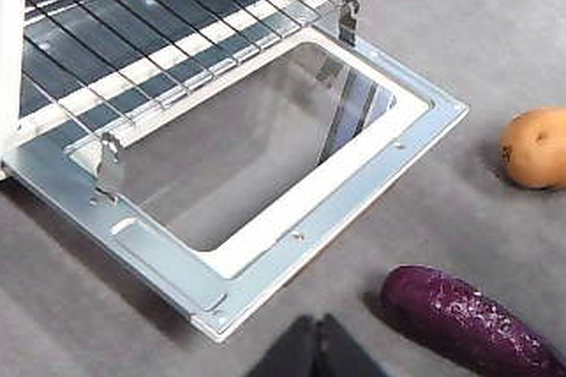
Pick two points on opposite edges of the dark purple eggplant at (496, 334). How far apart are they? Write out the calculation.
True size: about 4.0 cm
Edge pixels: (476, 370), (509, 312)
Size in pixels = sqrt((509 - 476)^2 + (370 - 312)^2) = 67 px
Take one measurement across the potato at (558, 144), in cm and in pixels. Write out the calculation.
True size: about 6.0 cm
Edge pixels: (558, 108), (558, 187)
Size in pixels = 187 - 108 = 79 px
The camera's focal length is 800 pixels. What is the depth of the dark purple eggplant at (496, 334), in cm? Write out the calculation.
Distance from the camera = focal length * true size / size in pixels = 800 * 4.0 / 67 = 47.8 cm
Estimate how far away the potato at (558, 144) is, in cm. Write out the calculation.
Distance from the camera = focal length * true size / size in pixels = 800 * 6.0 / 79 = 60.8 cm
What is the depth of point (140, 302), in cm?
45.5
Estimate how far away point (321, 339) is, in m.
0.118
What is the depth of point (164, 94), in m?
0.518
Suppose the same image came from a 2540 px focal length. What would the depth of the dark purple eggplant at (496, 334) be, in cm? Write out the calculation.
Distance from the camera = focal length * true size / size in pixels = 2540 * 4.0 / 67 = 151.6 cm
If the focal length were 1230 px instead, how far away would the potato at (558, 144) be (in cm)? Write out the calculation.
Distance from the camera = focal length * true size / size in pixels = 1230 * 6.0 / 79 = 93.4 cm
